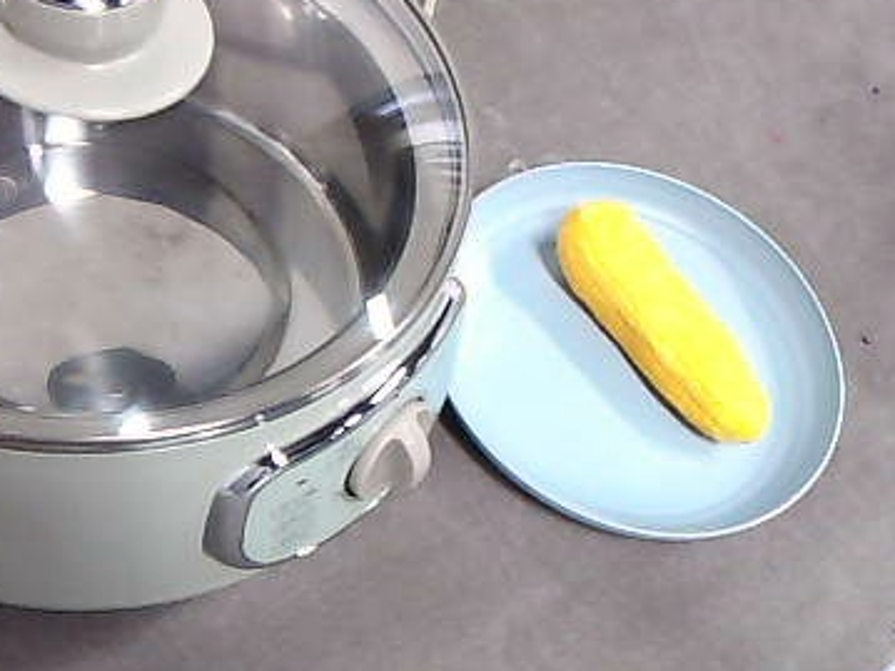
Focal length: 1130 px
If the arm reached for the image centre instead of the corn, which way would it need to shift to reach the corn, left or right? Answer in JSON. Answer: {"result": "right"}
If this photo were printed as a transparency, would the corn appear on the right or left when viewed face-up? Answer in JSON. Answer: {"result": "right"}
